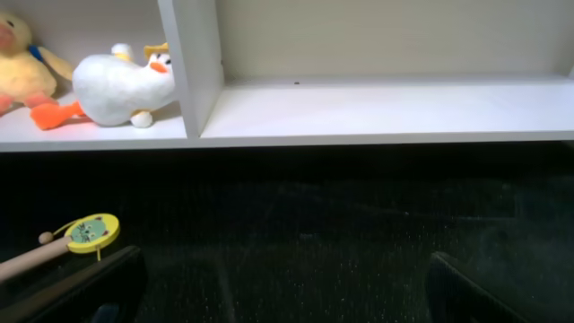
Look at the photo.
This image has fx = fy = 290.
Where is the long handle relative to my fingertips, in my own frame? Don't use digits.
twenty-four centimetres to the left, thirteen centimetres down, eleven centimetres forward
side-to-side offset of the wooden rattle drum from fingertips
Don't use digits.
twenty centimetres to the left
What is the depth gap between the gripper fingertips and the wooden rattle drum, along the approach direction only? Don't use digits.
fifteen centimetres
